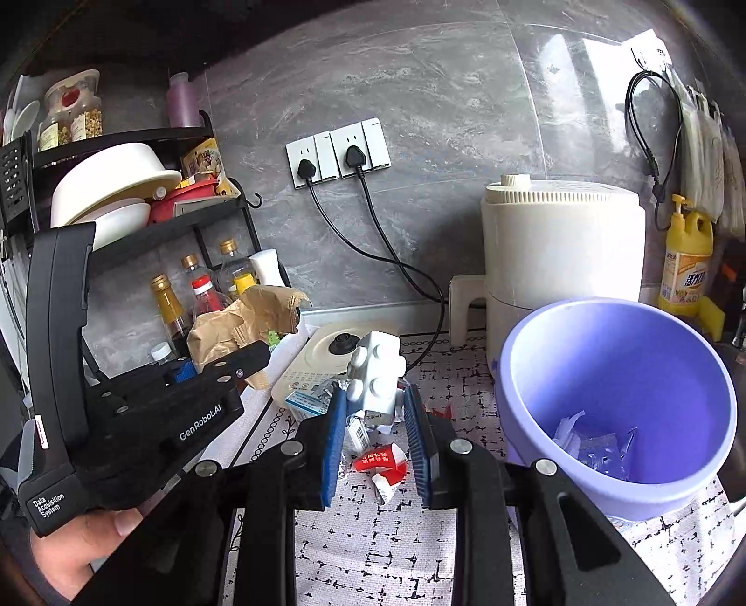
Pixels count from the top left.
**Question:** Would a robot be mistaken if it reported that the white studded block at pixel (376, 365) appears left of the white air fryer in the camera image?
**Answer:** No

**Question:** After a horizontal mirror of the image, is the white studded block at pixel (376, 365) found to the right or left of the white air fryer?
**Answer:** Right

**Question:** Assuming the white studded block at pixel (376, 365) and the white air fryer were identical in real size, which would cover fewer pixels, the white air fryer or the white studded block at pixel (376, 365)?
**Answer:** The white air fryer

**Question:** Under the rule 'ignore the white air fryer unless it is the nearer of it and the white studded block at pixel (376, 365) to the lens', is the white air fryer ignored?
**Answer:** Yes

